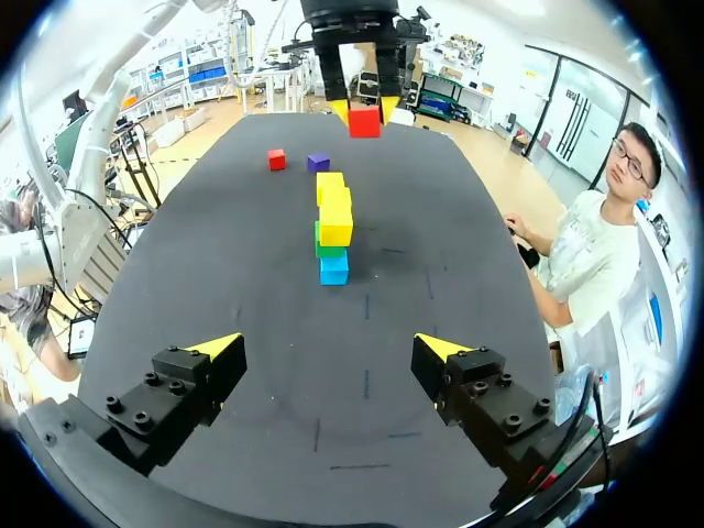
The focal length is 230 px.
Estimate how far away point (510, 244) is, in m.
0.340
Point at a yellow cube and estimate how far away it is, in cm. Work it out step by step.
Location: (336, 220)
Endpoints: (336, 208), (336, 245)
Size in pixels = 245 - 208 = 37 px
True size ~ 3.6 cm
Depth = focal length * true size / size in pixels = 230 * 3.6 / 37 = 22.4 cm
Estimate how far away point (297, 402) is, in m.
0.191
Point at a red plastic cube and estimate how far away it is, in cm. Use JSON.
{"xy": [365, 120], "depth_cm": 19.9}
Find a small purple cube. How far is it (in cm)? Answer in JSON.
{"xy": [319, 162], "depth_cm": 38.9}
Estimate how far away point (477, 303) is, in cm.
26.7
